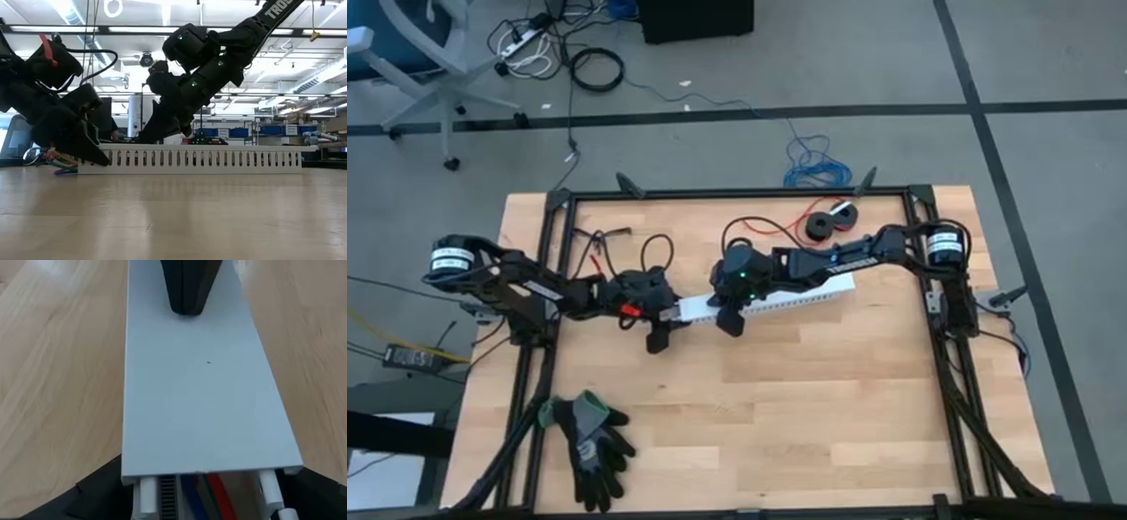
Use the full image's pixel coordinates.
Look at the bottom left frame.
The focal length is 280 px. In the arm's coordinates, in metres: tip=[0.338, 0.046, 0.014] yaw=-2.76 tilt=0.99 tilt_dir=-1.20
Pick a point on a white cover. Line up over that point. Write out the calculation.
White cover: at (203, 387)
Spot straight below the gripper: (201, 462)
Error right in the picture ≈ -0.001 m
Error up in the picture ≈ 0.011 m
Picture right, in the arm's axes = (cos(yaw), sin(yaw)) = (cos(-2.76), sin(-2.76)) = (-0.928, -0.372)
Picture up, in the arm's axes = (-sin(yaw), cos(yaw)) = (0.372, -0.928)
Move = error right × picture right + error up × picture up = -0.001 × (-0.928, -0.372) + 0.011 × (0.372, -0.928) = (0.005, -0.010) m
Target = tip + move = (0.338, 0.046) + (0.005, -0.010) = (0.343, 0.036) m
Length of the move = √(0.005² + (-0.010)²) = 0.011 m
Lined up before the move (within 0.02 m)? 0.011 < 0.02, so yes
